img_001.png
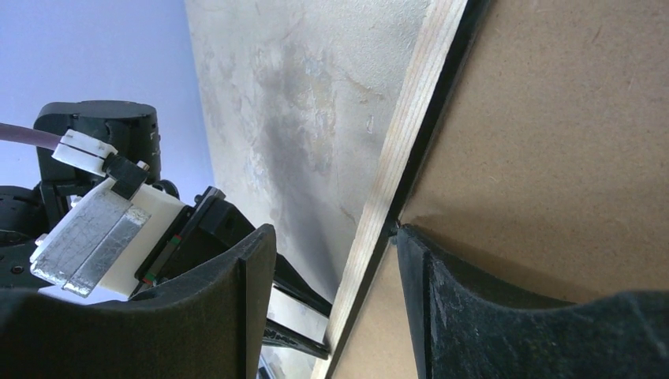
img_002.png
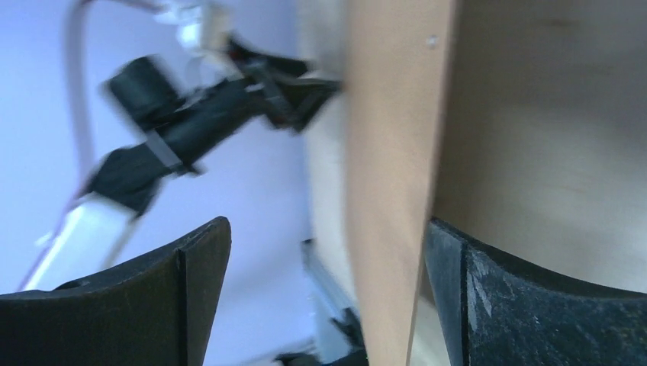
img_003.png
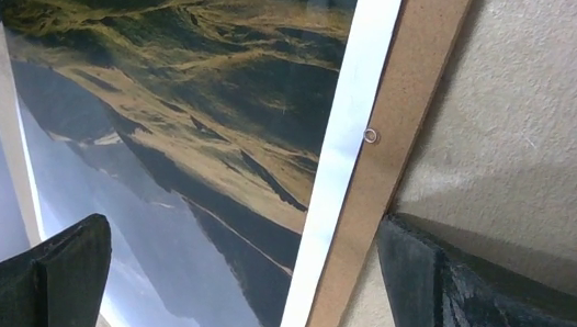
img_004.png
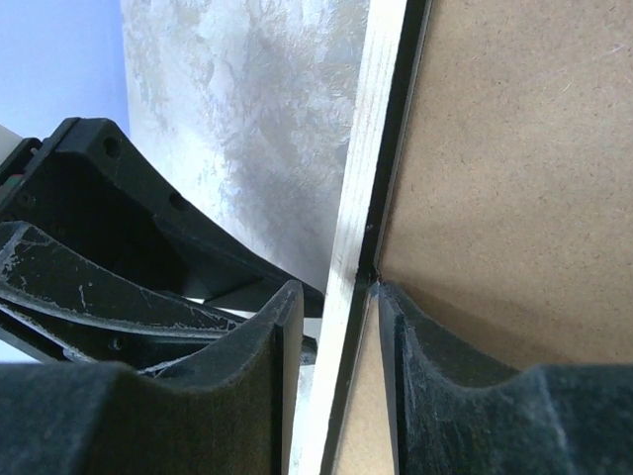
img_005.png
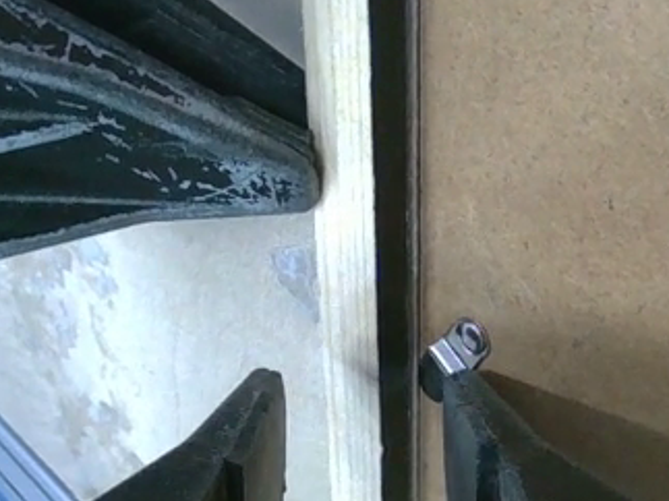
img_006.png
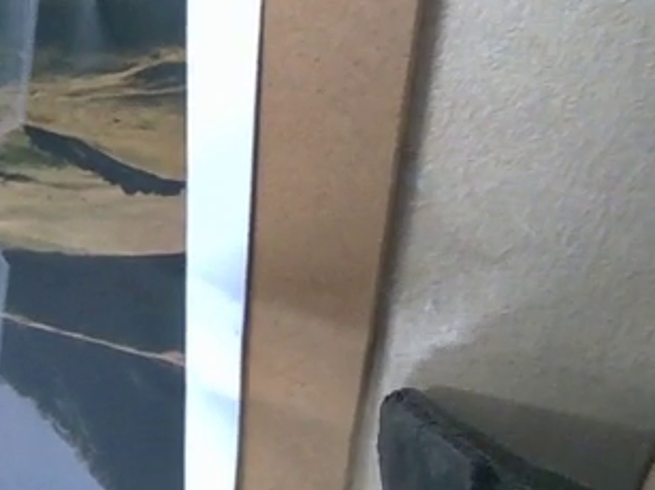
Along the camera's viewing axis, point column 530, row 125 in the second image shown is 7.9 inches out.
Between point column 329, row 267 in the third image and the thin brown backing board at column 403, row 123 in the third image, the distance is 2.6 inches.
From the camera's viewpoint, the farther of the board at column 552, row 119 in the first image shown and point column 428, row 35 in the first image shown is point column 428, row 35 in the first image shown.
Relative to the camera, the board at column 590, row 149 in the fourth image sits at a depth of 3.7 inches.
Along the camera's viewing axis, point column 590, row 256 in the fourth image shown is 3.8 inches out.
